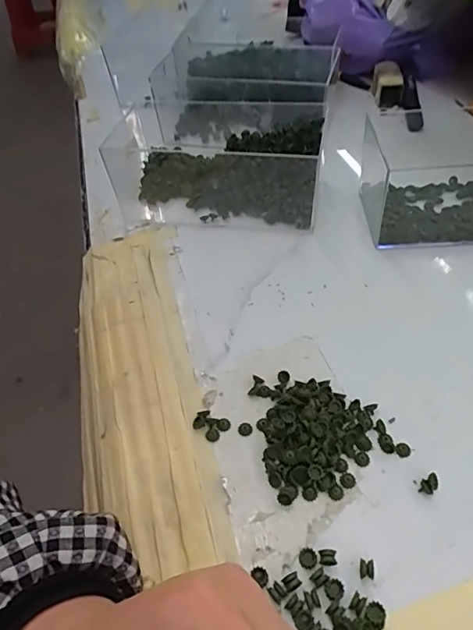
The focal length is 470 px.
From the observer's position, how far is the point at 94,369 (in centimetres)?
32.1

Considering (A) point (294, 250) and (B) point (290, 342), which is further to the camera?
(A) point (294, 250)

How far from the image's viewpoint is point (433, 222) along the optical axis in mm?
381

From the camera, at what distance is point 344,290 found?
0.353m

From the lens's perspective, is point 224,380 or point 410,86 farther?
point 410,86

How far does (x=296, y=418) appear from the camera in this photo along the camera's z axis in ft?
0.899

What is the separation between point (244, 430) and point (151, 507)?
6.8 cm

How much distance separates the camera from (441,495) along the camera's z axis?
249 mm

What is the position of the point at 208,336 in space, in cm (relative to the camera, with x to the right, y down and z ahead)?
(-2.0, 1.5, 33.3)

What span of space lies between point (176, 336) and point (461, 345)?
0.192 meters

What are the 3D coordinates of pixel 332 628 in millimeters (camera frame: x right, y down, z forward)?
(43, 140, 212)

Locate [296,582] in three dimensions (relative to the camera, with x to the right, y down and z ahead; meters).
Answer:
(0.029, 0.126, 0.224)

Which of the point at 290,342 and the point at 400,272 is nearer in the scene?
the point at 290,342

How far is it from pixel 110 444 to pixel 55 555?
0.088m

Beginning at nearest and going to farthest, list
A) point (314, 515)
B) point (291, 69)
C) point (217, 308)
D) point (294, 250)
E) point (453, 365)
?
point (314, 515) < point (453, 365) < point (217, 308) < point (294, 250) < point (291, 69)

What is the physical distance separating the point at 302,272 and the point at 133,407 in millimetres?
164

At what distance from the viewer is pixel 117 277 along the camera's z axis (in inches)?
14.74

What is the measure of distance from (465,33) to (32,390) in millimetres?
1216

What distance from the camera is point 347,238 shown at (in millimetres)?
388

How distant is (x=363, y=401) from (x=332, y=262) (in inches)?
4.97

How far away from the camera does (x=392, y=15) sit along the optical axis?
52.6 cm

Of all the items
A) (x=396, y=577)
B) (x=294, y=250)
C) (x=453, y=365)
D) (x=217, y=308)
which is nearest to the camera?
(x=396, y=577)

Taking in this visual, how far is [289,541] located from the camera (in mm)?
241
